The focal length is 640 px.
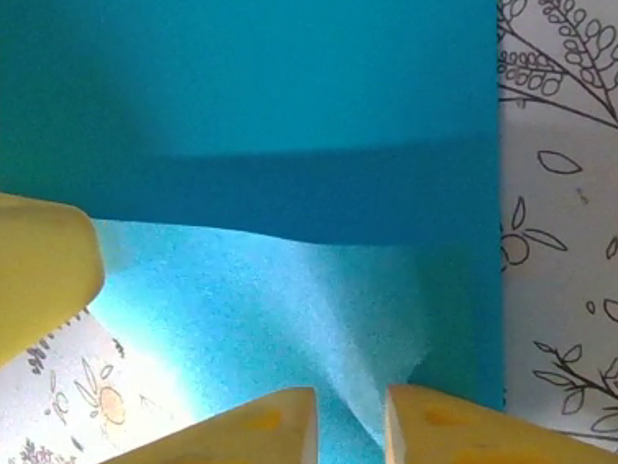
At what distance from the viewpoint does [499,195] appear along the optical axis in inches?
3.92

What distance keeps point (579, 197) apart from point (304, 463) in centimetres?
5.4

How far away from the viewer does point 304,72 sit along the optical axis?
0.367ft

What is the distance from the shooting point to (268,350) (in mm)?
132

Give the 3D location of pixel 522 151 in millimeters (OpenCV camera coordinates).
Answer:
(33, -12, 96)

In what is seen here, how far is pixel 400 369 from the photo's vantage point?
0.115 meters

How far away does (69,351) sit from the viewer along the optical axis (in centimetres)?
18.5

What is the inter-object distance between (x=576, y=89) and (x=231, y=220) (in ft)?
0.223

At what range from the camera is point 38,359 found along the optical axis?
0.197 meters

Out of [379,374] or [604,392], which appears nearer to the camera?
[604,392]

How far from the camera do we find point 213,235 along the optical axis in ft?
0.427

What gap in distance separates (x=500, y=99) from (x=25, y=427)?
0.182 metres

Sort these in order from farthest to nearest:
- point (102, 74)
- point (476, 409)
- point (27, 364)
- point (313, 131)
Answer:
point (27, 364) → point (102, 74) → point (313, 131) → point (476, 409)

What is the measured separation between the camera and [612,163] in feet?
0.290

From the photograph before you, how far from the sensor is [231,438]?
0.077 m

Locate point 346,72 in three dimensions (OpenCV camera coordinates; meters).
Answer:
(0.006, -0.027, 0.108)

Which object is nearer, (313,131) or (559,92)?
(559,92)

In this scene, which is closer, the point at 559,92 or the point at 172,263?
the point at 559,92

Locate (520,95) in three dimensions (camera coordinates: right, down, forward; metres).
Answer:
(0.032, -0.021, 0.094)

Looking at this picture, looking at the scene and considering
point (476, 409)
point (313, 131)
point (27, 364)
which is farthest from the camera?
point (27, 364)

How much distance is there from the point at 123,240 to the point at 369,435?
0.212 feet

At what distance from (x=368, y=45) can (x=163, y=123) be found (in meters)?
0.048

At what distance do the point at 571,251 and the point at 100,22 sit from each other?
104 mm
